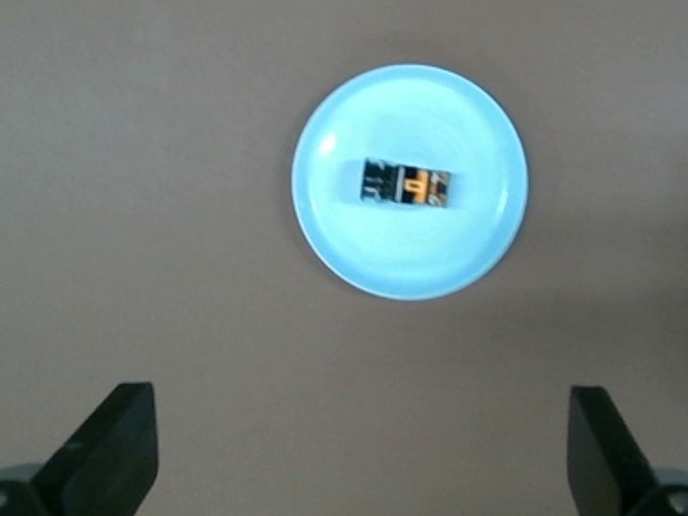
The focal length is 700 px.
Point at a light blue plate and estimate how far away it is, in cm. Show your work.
Location: (402, 114)
Opposite edges: (326, 98), (493, 265)
Apparent span = √((493 − 326)² + (265 − 98)²) = 236 px
Physical span ≈ 18.9 cm
Depth = focal length × physical span / apparent span = 700 × 18.9 / 236 = 56.1 cm
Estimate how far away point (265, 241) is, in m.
0.568
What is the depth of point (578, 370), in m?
0.583
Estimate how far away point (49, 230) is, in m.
0.558
